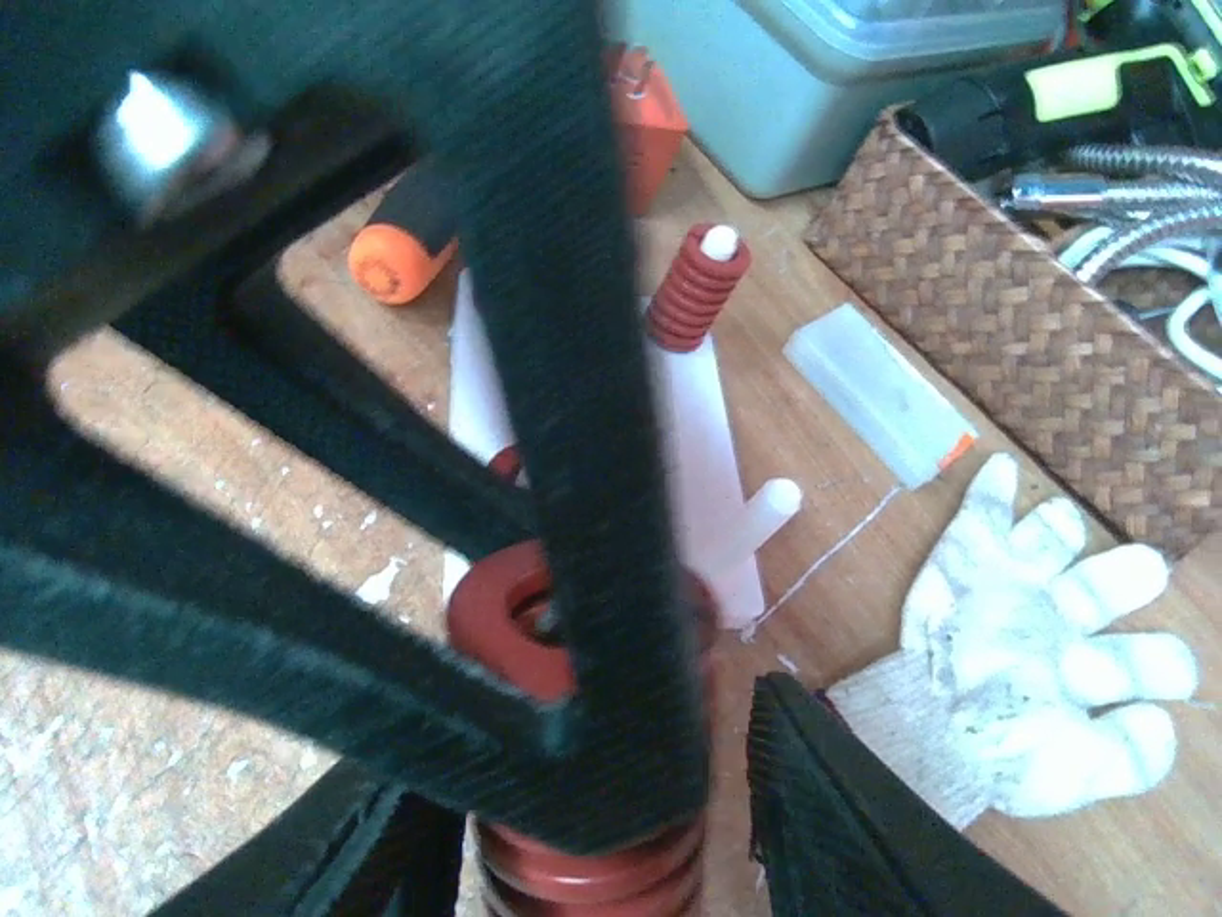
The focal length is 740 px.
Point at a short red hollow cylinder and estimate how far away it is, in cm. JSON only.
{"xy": [697, 285], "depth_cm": 31.0}
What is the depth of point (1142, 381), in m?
0.336
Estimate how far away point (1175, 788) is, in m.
0.314
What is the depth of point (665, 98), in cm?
37.4
